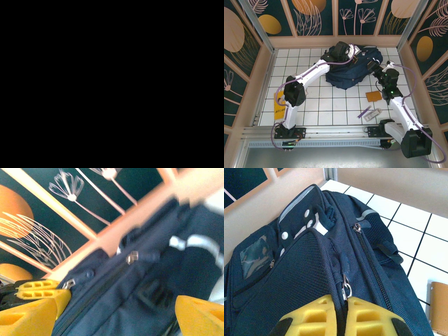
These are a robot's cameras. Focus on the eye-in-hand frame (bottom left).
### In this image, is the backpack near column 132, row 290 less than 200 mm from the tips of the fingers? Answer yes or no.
yes

